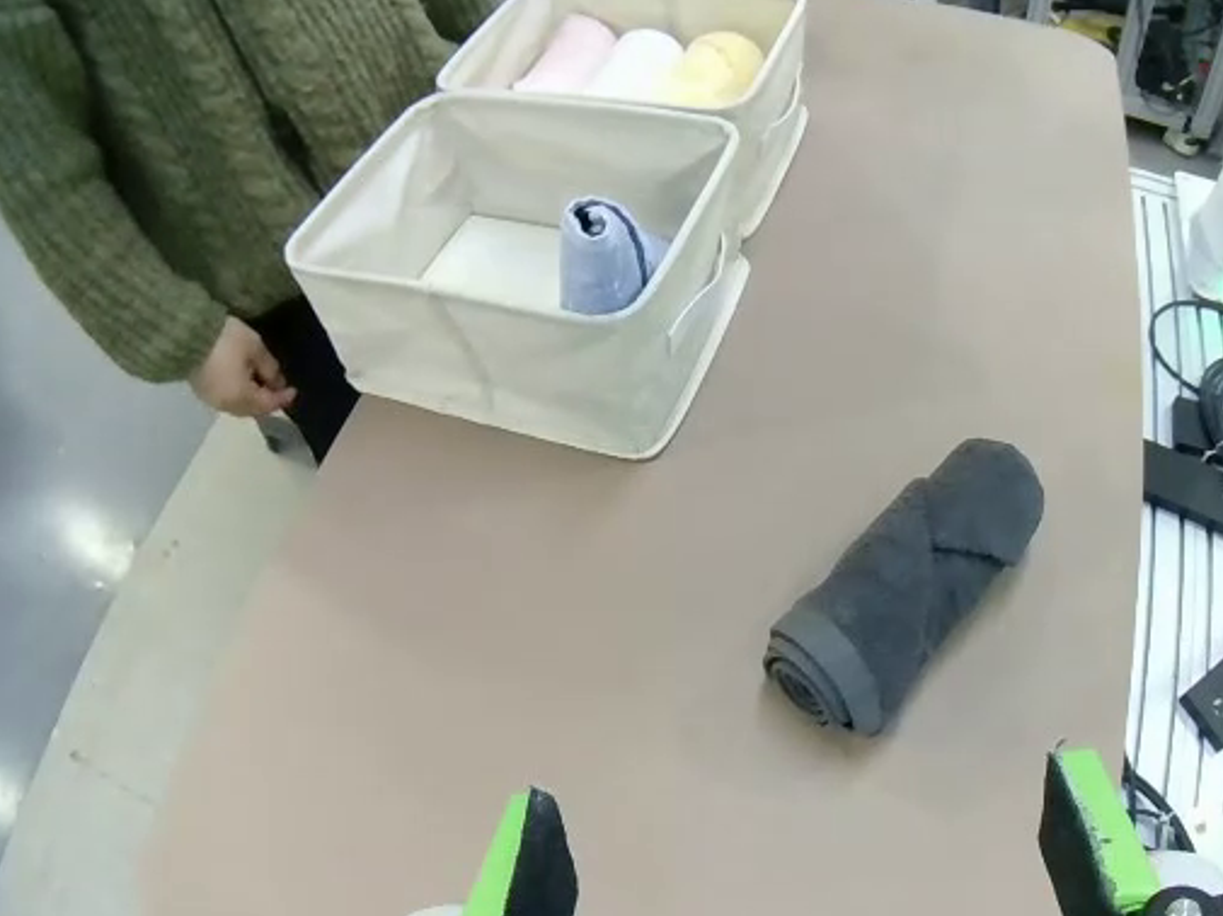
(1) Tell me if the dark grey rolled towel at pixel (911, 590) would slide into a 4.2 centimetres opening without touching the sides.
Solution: nope
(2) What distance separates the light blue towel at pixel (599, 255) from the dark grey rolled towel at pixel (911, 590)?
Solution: roughly 25.1 centimetres
